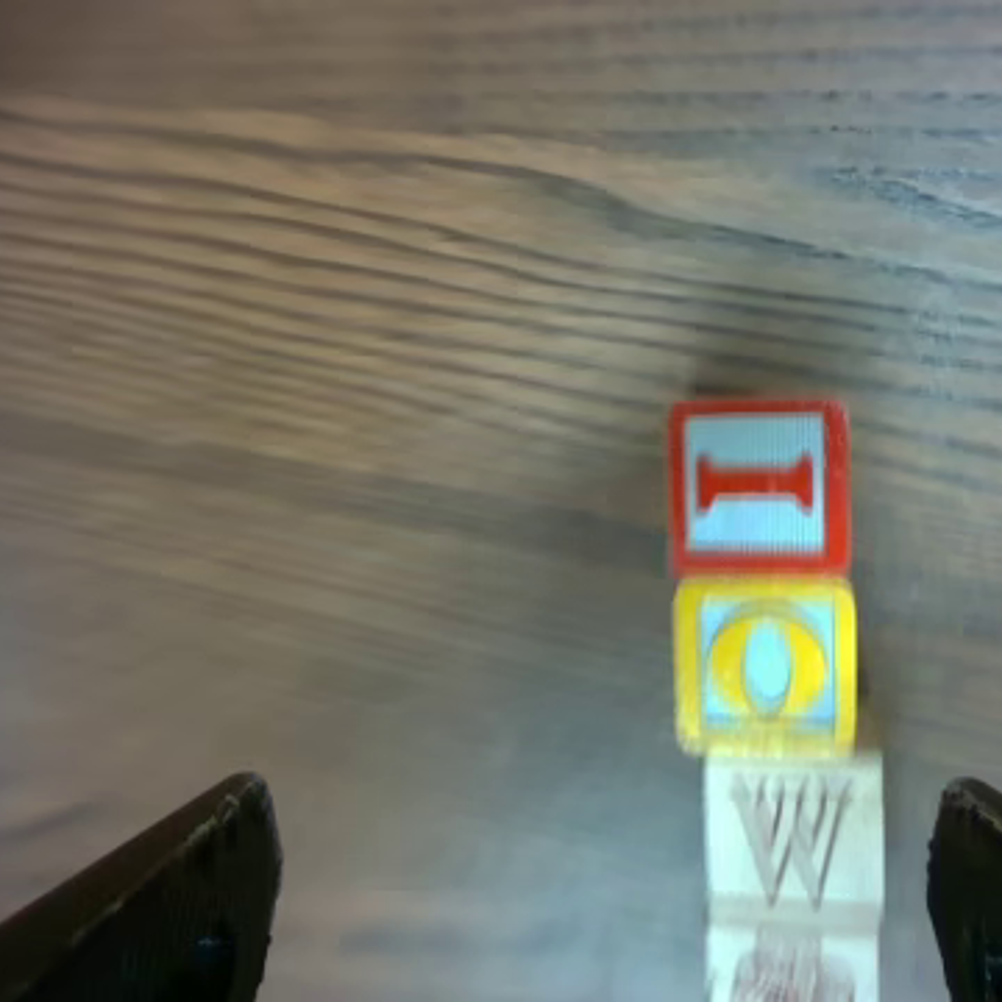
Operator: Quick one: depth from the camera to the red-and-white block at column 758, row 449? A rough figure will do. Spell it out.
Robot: one hundred fifty-one millimetres
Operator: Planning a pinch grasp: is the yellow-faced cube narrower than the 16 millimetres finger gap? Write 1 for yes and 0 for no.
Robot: 0
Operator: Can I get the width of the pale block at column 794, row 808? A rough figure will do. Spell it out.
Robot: thirty millimetres
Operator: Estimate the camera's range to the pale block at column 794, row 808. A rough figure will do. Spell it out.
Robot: one hundred fifty-seven millimetres
